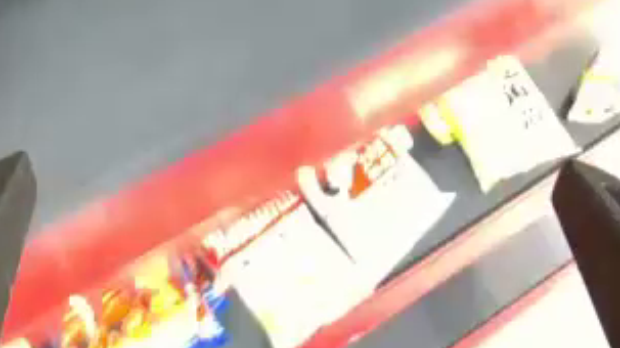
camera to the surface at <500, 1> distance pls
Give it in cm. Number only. 35.9
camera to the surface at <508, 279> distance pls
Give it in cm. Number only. 117.5
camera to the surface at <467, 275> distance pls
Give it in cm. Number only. 116.8
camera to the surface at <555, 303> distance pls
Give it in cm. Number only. 124.3
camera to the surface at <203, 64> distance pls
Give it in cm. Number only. 32.5
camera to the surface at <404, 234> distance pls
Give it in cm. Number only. 73.6
